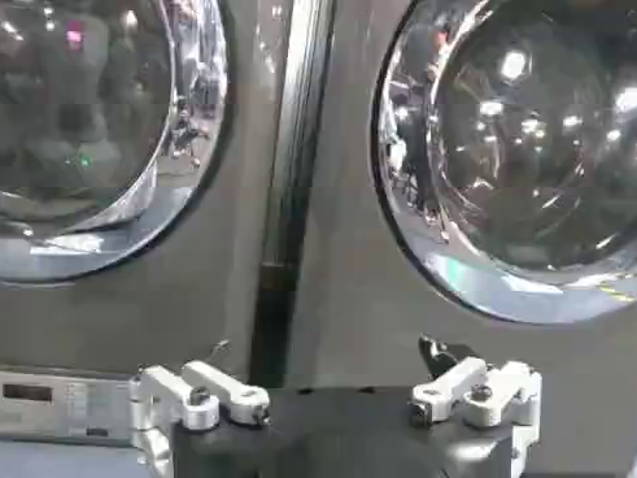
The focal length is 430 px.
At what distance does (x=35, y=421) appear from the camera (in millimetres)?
681

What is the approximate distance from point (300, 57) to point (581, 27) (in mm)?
407

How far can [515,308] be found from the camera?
678 mm

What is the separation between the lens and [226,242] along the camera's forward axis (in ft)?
2.190

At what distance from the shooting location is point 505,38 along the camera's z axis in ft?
2.011

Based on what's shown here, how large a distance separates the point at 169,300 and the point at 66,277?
0.152m

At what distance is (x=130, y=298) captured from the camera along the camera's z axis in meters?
0.670

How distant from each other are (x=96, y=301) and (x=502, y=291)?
2.095 ft

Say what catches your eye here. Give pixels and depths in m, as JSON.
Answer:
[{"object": "dryer door", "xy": [33, 118], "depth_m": 0.587}]

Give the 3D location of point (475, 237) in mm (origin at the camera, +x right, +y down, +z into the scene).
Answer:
(240, -3, 662)

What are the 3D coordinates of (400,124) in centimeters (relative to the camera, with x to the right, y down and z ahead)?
(11.6, -16.2, 61.6)

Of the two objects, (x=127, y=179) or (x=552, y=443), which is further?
(x=552, y=443)

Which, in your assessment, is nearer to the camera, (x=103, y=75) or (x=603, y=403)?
(x=103, y=75)

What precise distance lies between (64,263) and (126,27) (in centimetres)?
33.7

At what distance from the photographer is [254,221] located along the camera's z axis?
670 mm

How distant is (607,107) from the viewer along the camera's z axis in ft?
2.168

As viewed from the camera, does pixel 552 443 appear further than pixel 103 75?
Yes

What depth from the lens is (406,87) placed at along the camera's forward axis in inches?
23.86
